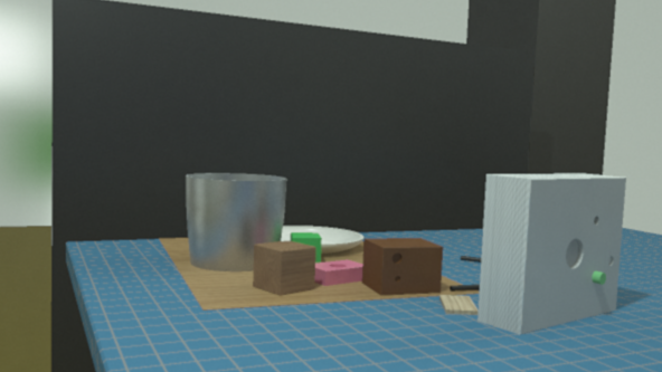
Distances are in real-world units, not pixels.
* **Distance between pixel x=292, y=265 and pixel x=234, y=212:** 5.0 in
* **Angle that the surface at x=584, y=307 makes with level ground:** 90°
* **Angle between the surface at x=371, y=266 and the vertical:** 0°
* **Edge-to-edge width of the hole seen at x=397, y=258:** 0.5 in
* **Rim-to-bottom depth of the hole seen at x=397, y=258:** 0.2 in
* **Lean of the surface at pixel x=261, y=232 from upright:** 5°
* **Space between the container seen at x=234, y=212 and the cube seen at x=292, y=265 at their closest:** 2.4 in
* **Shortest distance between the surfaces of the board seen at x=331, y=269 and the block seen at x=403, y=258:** 0.3 in
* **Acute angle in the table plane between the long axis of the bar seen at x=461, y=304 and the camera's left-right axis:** 87°
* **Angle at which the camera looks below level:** 5°
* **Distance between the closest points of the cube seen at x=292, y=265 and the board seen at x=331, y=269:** 0.8 in
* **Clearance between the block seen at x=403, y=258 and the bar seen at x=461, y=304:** 0.7 in
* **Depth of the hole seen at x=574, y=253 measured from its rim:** 0.2 in
